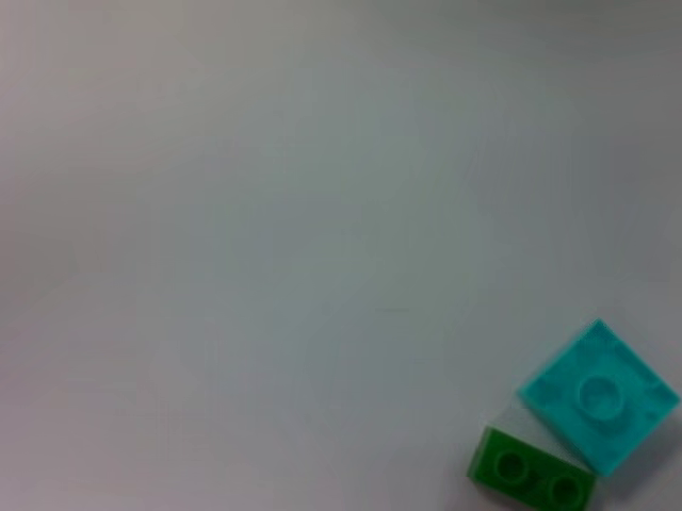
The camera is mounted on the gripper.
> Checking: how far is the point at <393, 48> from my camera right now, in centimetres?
Relative to the camera, the point at <393, 48> sits at a depth of 22.6 cm.
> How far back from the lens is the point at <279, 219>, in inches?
From the viewpoint of this photo, the point at <279, 219> is 8.4 in away.
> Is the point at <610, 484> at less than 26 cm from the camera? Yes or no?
Yes
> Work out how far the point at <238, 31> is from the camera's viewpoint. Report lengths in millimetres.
In camera coordinates, the point at <238, 31> has a depth of 228 mm.
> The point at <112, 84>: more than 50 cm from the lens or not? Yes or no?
No
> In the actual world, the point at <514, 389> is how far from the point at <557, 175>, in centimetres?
The actual distance between the point at <514, 389> and the point at <557, 175> is close to 7.2 cm.
